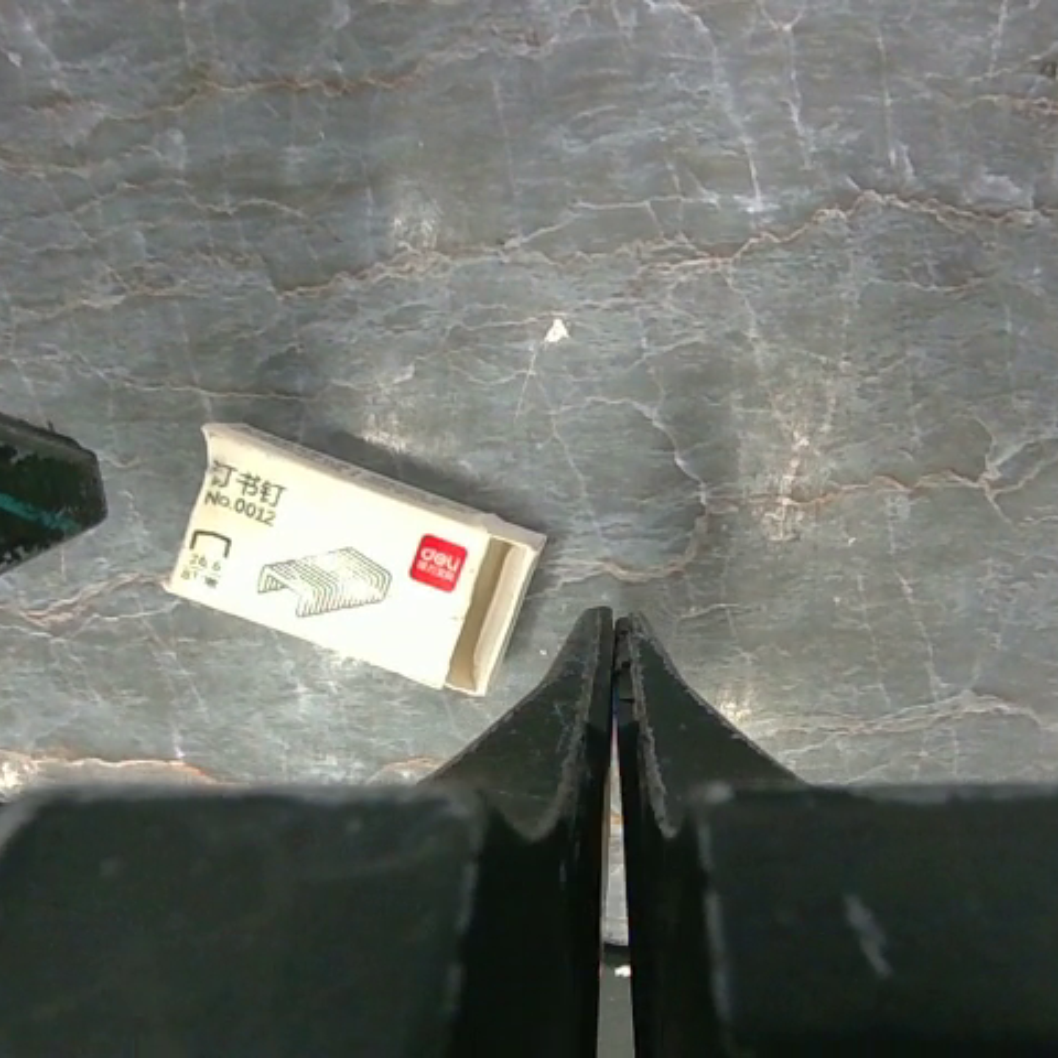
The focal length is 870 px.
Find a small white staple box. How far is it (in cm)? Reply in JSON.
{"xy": [307, 545], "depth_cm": 16.3}
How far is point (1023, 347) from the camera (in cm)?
15.4
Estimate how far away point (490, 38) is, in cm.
14.5
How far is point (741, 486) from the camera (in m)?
0.162
